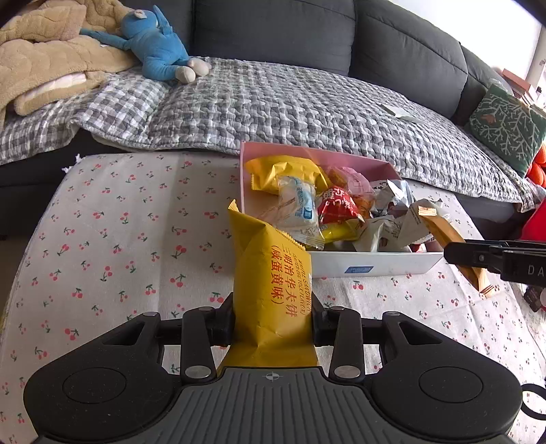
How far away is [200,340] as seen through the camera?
76mm

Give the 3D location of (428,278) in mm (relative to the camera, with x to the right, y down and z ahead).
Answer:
(214, 59, 301)

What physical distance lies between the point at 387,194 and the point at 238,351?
300 millimetres

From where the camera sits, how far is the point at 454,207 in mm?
449

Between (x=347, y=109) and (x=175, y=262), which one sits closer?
(x=175, y=262)

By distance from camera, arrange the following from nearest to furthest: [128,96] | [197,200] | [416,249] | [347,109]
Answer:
[416,249], [197,200], [128,96], [347,109]

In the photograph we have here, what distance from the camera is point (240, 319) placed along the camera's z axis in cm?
10.3

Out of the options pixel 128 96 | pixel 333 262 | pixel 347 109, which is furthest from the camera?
pixel 347 109

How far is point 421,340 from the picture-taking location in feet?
0.246

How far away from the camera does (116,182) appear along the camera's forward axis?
0.311m

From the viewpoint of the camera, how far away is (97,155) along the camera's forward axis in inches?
13.54

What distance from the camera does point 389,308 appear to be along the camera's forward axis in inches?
10.18

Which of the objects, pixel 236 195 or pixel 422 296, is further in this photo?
pixel 236 195

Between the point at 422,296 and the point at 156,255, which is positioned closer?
the point at 156,255

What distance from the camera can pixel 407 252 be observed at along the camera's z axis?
0.892 feet

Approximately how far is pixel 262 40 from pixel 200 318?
0.851 m

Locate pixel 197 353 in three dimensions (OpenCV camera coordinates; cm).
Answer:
(-2.3, 3.5, 6.9)

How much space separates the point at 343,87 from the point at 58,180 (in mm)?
719

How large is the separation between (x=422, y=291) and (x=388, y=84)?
84.6cm

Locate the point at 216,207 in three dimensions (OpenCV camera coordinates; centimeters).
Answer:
(-7.2, -3.6, 31.8)

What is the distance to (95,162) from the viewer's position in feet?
1.073

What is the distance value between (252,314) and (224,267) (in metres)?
0.169

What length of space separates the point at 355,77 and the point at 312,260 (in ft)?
2.872
